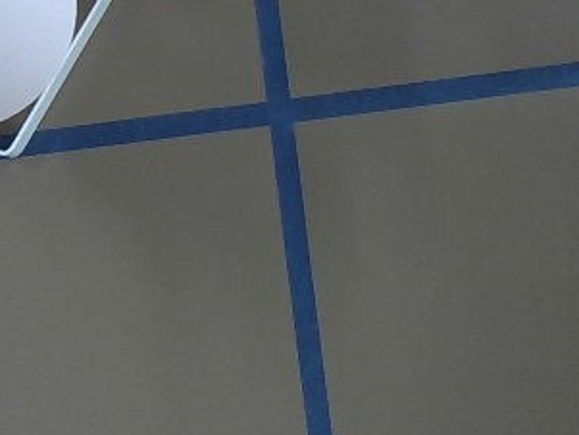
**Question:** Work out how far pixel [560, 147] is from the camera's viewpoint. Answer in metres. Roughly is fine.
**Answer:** 0.40 m.

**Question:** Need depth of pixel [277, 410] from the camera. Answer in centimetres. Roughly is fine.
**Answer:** 39 cm.

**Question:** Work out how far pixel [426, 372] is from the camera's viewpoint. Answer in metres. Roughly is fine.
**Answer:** 0.39 m.

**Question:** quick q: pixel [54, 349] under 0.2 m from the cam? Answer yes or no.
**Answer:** No.

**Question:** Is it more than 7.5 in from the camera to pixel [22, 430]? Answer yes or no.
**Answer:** Yes.

